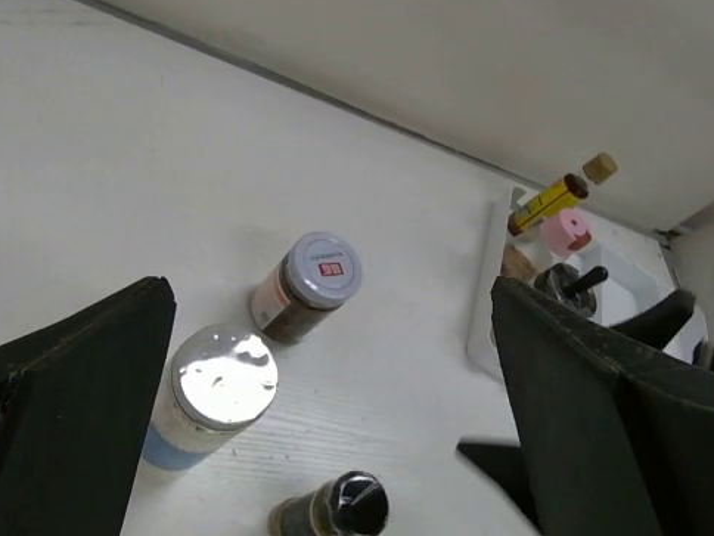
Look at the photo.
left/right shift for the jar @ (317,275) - Left 21 mm.
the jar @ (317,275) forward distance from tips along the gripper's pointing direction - 166 mm.
